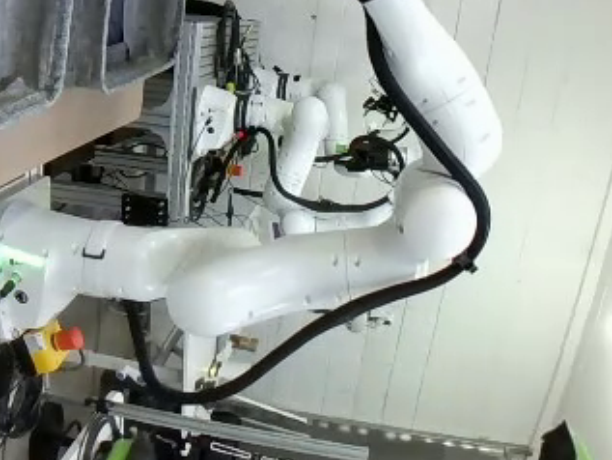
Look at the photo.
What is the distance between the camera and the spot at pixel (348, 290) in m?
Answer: 0.93 meters
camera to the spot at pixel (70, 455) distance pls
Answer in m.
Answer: 1.17 meters
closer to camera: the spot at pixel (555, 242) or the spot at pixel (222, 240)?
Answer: the spot at pixel (222, 240)
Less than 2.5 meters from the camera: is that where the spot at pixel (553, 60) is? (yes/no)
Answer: no
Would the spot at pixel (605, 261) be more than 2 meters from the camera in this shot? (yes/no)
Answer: yes
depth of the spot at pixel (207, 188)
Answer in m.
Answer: 2.25 meters
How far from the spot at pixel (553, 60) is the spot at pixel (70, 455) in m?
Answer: 3.31 meters
